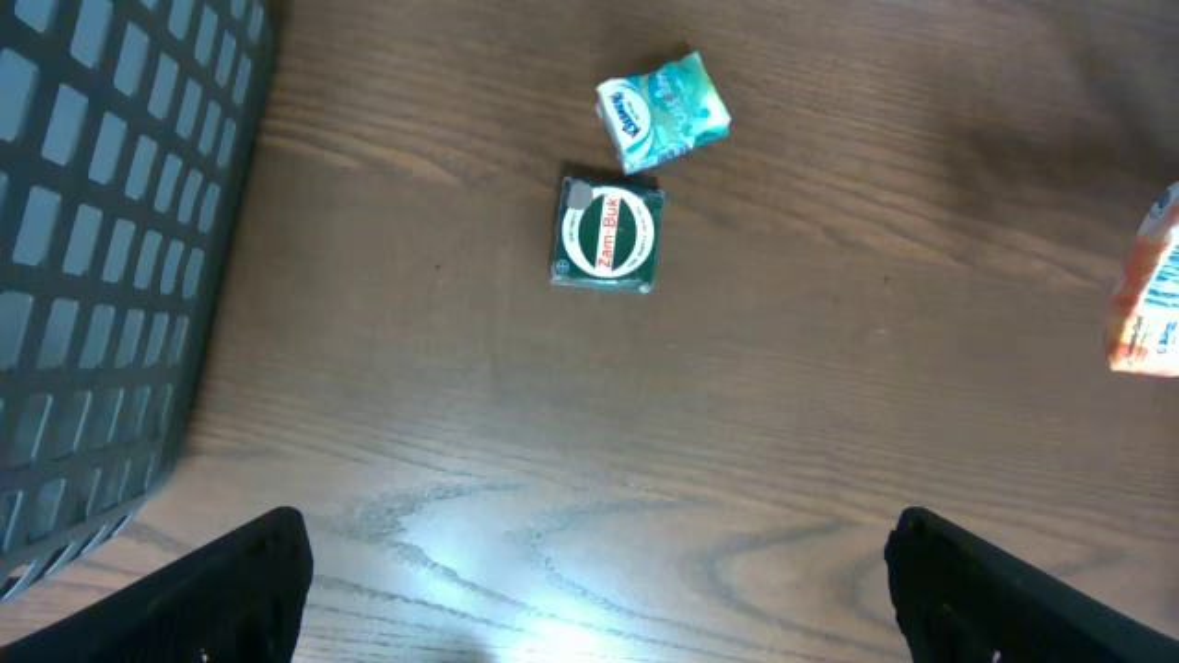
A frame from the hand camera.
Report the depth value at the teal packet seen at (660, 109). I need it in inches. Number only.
14.1
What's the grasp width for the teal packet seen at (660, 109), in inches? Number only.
2.8
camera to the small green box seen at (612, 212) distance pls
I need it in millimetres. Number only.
363
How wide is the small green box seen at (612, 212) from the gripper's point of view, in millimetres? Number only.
61
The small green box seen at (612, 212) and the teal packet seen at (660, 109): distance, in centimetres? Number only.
6.8
